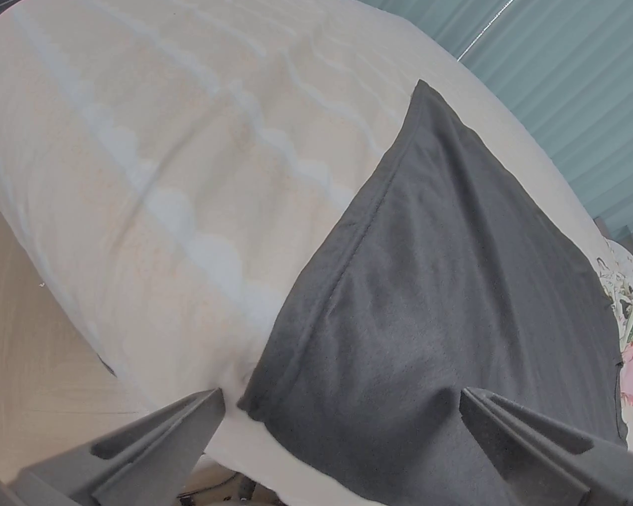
point [494, 358] camera range: 12.5 cm.
3D dist point [178, 333] to point [191, 71]: 16.8 cm.
point [191, 71] camera range: 14.9 cm.
